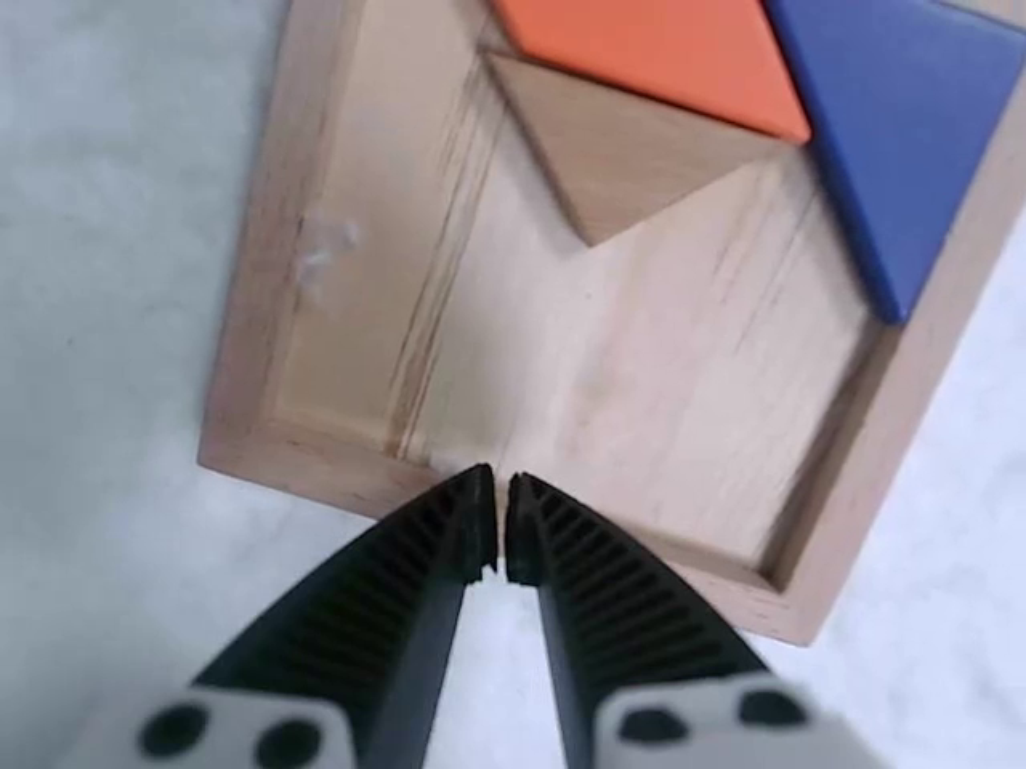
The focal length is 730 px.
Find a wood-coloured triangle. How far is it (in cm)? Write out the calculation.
Position in the image: (618, 161)
Opposite edges: (589, 243), (638, 96)
Apparent span = sqrt((638 - 589)^2 + (243 - 96)^2) = 155 px
Real span ≈ 2.6 cm
Distance = focal length * real span / apparent span = 730 * 2.6 / 155 = 12.2 cm
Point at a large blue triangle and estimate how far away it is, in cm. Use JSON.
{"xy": [898, 112], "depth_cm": 12.1}
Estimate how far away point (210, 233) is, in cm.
14.0
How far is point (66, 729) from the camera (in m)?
0.171
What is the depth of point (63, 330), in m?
0.146
